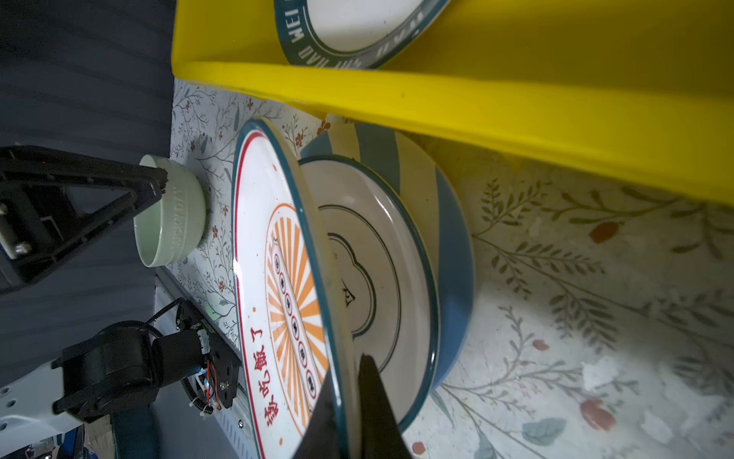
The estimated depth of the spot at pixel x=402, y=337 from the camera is sixteen centimetres.
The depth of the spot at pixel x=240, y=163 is seventeen centimetres.
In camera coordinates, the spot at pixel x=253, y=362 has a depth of twenty centimetres.
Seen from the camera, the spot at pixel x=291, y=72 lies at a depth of eleven centimetres.
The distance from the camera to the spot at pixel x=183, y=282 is forty-eight centimetres.
